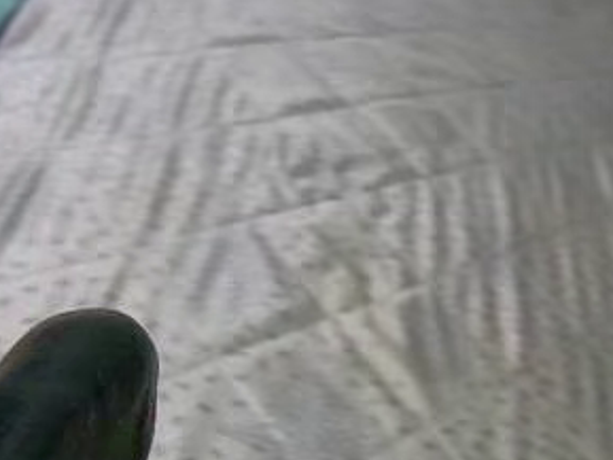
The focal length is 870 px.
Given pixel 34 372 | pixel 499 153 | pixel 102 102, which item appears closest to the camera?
pixel 34 372

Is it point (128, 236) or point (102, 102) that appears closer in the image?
point (128, 236)

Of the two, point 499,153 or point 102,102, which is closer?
point 102,102

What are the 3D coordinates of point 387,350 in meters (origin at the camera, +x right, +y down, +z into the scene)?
(0.053, 0.080, 0.561)

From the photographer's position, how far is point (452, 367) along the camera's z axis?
573mm

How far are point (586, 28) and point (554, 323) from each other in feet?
1.914

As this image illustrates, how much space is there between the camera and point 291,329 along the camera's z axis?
0.545 metres

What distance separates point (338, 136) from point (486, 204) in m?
0.138

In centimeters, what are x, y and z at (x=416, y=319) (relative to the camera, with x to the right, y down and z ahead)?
(7.7, 6.3, 59.4)

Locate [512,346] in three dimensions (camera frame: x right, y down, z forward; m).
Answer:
(0.149, 0.085, 0.611)

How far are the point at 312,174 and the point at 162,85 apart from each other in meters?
0.131

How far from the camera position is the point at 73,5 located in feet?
2.312

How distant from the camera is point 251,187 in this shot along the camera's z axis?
0.629m

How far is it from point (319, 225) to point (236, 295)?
106 millimetres

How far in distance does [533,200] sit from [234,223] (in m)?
0.303

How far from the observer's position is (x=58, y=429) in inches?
2.95

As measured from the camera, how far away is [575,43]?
1056 millimetres

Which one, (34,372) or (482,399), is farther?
(482,399)

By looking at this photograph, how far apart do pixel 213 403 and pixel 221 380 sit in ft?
0.061

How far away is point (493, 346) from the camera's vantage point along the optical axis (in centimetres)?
60.3

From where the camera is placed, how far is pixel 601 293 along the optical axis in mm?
702

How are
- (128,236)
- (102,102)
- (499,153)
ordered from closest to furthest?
(128,236)
(102,102)
(499,153)

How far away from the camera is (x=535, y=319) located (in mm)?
644
